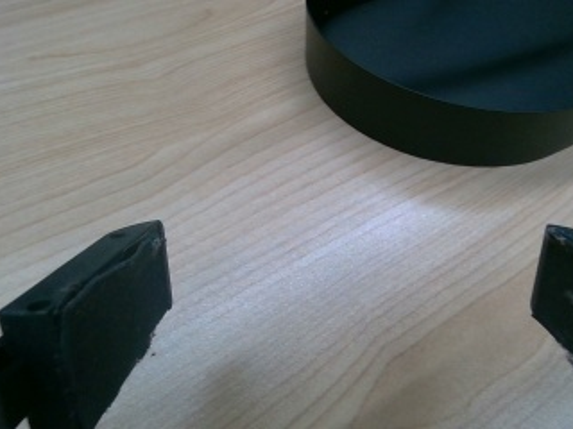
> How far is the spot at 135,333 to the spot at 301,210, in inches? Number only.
3
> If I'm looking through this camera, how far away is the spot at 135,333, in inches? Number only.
3
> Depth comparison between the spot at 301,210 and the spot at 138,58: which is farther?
spot at 138,58
